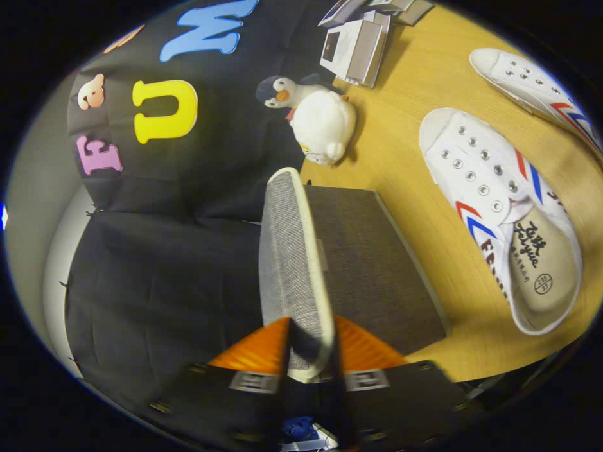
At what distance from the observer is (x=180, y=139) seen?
0.691m

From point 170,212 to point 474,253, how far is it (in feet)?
4.110

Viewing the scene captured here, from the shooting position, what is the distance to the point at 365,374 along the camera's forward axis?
62 millimetres

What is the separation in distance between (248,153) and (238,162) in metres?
0.070

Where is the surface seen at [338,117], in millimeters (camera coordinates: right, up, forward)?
(66, 237, 348)

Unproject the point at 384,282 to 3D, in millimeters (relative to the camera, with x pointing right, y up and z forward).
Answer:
(85, -65, 196)

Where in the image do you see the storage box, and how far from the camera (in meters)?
(373,272), 0.201 meters

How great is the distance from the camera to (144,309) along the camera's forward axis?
2.112ft

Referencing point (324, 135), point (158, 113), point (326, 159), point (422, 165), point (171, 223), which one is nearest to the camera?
point (422, 165)

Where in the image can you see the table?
[408, 92]

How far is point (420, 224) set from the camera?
252mm

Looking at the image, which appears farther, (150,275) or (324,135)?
(150,275)

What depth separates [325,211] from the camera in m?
0.246

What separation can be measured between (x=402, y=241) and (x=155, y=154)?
3.242 feet

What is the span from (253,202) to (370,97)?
82.4cm

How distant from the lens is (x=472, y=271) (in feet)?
0.545

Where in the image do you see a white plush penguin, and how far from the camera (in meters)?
(316, 115), 0.366 meters

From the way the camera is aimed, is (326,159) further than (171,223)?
No

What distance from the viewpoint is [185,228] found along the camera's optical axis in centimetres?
97.3

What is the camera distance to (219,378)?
5.9cm
